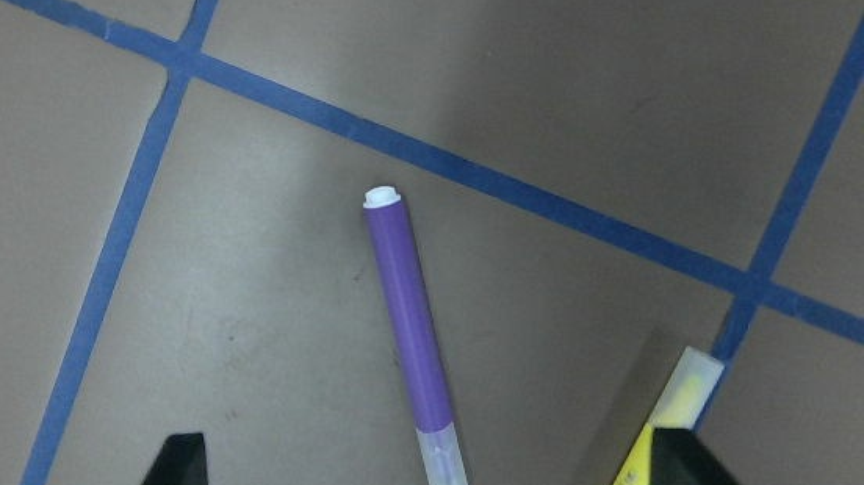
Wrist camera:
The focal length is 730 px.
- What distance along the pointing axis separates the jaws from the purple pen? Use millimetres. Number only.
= 115
